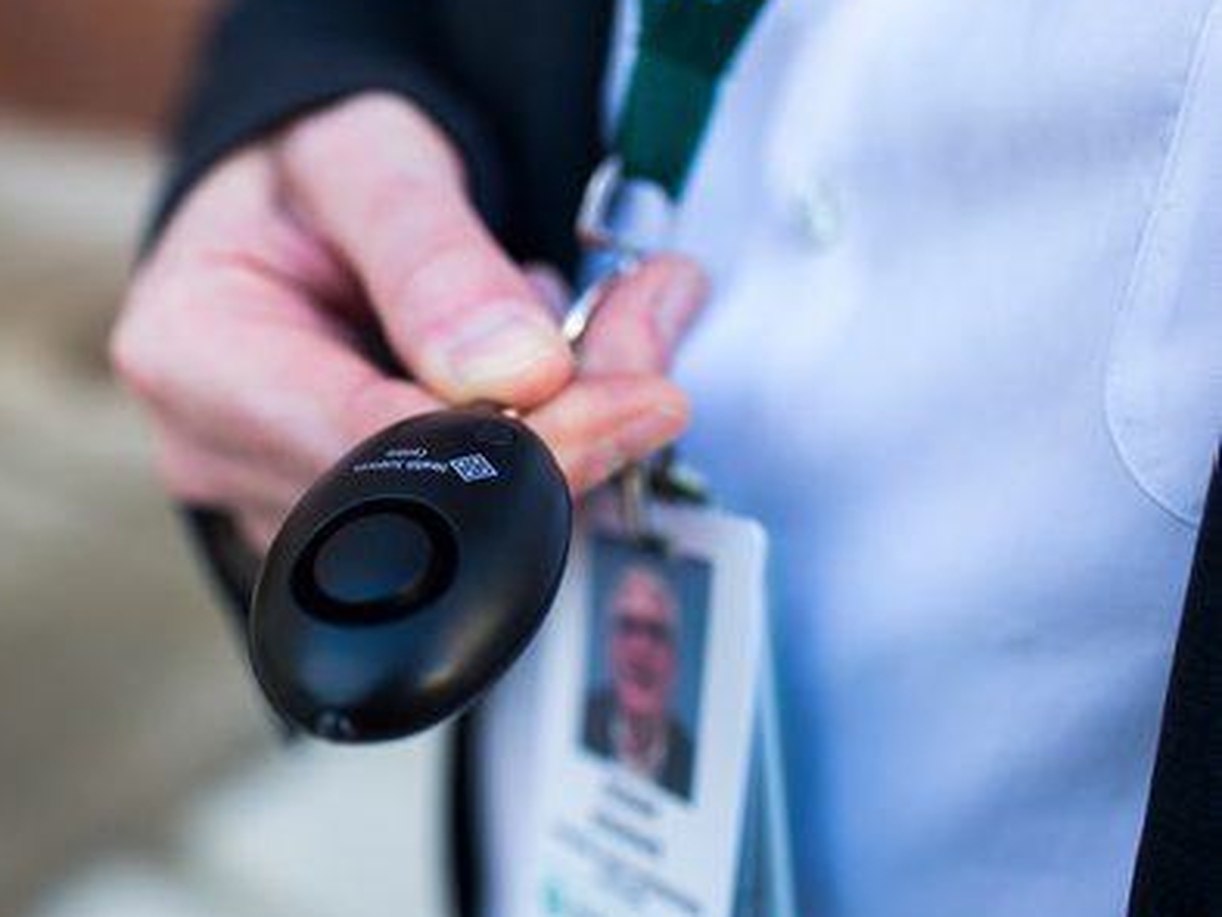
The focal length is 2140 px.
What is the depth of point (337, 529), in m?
0.314
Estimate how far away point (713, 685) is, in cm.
37.1
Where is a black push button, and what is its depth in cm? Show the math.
Pixel: (380, 564)
Edges: (309, 592), (449, 536)
Apparent span = √((449 - 309)² + (592 - 536)²) = 151 px
True span ≈ 2.2 cm
Distance = focal length × true span / apparent span = 2140 × 2.2 / 151 = 31.2 cm
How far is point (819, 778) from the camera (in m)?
0.380
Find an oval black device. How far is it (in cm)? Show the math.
Pixel: (411, 576)
Edges: (284, 716), (536, 436)
Apparent span = √((536 - 284)² + (716 - 436)²) = 377 px
True span ≈ 5.4 cm
Distance = focal length × true span / apparent span = 2140 × 5.4 / 377 = 30.7 cm
